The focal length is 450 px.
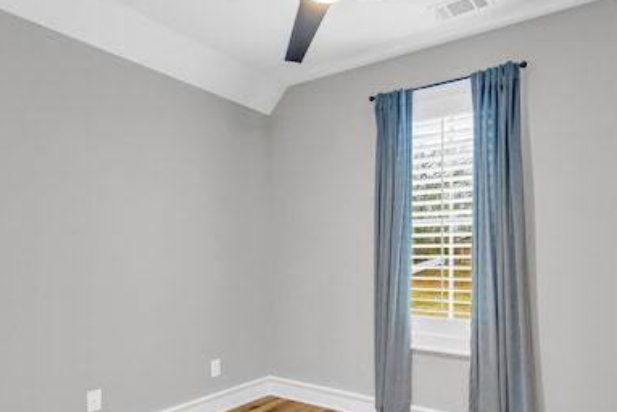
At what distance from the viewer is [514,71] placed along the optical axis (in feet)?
8.82

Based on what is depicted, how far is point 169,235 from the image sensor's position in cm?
323

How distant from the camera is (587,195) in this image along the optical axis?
7.83 feet

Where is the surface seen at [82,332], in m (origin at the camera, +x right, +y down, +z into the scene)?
(-1.30, 0.75, 2.71)

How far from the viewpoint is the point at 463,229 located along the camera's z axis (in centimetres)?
291

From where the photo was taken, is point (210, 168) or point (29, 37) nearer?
point (29, 37)

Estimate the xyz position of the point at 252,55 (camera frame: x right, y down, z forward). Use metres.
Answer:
(-0.39, -1.09, 3.53)

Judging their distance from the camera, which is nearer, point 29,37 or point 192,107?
point 29,37

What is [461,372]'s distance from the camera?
2751 mm

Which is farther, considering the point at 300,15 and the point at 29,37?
the point at 29,37

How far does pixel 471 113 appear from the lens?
295 centimetres

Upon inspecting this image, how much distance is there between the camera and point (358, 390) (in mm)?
3239

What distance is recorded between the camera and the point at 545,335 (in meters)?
2.42

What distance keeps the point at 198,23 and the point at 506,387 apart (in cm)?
296

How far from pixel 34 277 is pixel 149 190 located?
868mm

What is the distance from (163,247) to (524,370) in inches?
96.6

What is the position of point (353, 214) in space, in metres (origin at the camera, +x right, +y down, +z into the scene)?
(0.36, 0.08, 3.43)

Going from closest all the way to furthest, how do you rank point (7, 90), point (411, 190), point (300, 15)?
point (300, 15) → point (7, 90) → point (411, 190)

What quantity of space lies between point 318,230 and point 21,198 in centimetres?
192

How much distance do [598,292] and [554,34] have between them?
151 cm

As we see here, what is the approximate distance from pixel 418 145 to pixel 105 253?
7.09 ft

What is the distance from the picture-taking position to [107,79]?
3007 millimetres

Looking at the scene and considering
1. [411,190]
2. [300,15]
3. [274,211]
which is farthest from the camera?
[274,211]
